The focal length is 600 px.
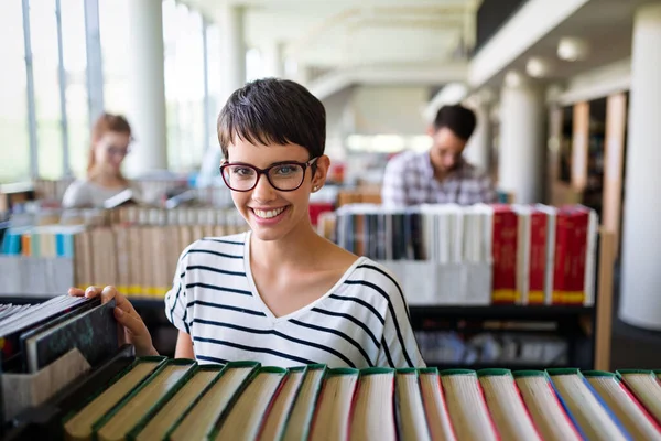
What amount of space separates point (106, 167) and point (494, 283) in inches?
92.9

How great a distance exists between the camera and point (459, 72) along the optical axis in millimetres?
12477

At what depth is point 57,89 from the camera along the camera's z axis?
7625 mm

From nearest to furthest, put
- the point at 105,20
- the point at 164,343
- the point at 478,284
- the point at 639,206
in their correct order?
the point at 478,284, the point at 164,343, the point at 639,206, the point at 105,20

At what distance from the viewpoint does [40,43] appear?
707 cm

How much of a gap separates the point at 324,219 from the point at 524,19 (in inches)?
218

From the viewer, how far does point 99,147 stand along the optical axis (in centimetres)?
357

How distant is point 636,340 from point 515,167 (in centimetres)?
670

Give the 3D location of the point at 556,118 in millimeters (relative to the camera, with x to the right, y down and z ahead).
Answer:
(4409, -1985, 11641)

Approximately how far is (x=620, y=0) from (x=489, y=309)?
3436 millimetres

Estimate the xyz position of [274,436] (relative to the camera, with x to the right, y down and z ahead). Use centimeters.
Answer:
(-6, 25, 69)

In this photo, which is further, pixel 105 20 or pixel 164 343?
pixel 105 20

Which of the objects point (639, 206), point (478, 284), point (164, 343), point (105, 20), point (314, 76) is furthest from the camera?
point (314, 76)

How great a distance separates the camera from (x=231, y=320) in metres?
1.17

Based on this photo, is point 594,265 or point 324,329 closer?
point 324,329

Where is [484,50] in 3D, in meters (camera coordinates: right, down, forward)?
(2.78, -3.08, 10.80)

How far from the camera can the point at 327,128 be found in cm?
125

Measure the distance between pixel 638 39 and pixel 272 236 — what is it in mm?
4933

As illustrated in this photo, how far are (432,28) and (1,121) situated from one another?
11.0m

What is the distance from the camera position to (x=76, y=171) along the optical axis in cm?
848

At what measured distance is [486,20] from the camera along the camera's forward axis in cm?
1033

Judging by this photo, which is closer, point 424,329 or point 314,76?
point 424,329

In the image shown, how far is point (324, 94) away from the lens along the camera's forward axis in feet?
55.8
